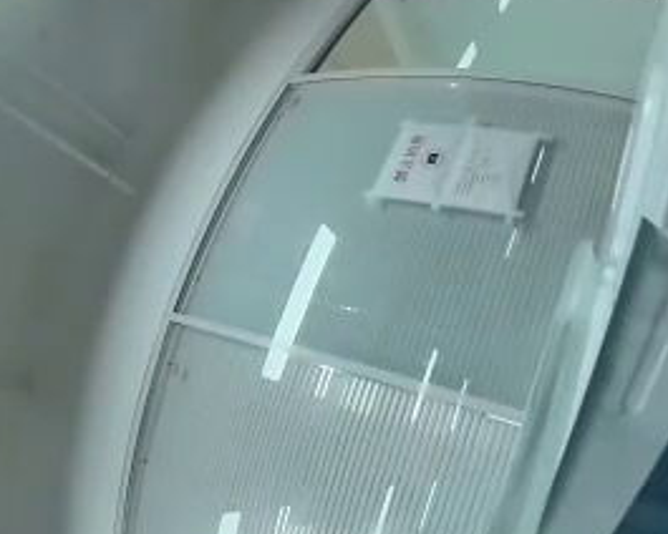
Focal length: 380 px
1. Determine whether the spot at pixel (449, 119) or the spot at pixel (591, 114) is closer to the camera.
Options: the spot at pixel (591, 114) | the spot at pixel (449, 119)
the spot at pixel (591, 114)
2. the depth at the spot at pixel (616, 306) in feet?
0.3 feet
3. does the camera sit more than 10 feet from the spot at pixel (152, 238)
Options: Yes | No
No
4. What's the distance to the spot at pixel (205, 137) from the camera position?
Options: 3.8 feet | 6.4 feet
6.4 feet
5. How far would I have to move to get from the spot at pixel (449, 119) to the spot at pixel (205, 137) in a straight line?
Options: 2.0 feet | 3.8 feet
3.8 feet
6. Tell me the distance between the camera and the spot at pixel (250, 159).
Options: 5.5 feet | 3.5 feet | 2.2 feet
5.5 feet
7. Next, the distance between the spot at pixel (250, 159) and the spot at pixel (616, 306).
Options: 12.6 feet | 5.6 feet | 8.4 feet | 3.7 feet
5.6 feet
